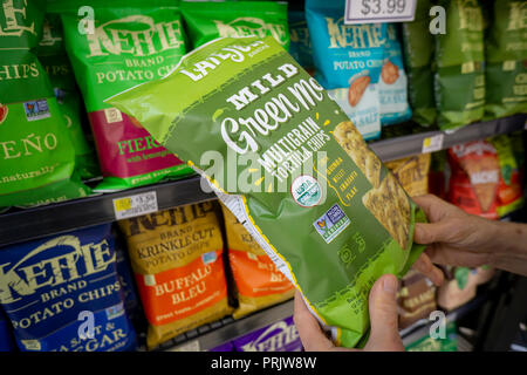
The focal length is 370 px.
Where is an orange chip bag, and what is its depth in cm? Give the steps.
Location: (178, 268)
Opposite edges: (173, 209), (182, 332)
Size in the image = √((182 - 173)² + (332 - 209)²) = 123 px
Actual size ≈ 22.1 cm
Depth = focal length · actual size / size in the image = 370 · 22.1 / 123 = 66.5 cm
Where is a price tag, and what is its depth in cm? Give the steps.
Location: (135, 205)
Opposite edges: (114, 211), (156, 199)
Size in the image = √((156 - 114)² + (211 - 199)²) = 44 px
Actual size ≈ 6.3 cm
Depth = focal length · actual size / size in the image = 370 · 6.3 / 44 = 53.0 cm
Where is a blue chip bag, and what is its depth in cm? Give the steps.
Location: (394, 82)
Opposite edges: (391, 24), (395, 123)
Size in the image = √((395 - 391)² + (123 - 24)²) = 99 px
Actual size ≈ 20.8 cm
Depth = focal length · actual size / size in the image = 370 · 20.8 / 99 = 77.7 cm
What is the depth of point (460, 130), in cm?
78.7
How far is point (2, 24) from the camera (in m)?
0.450
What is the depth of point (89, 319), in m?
0.587
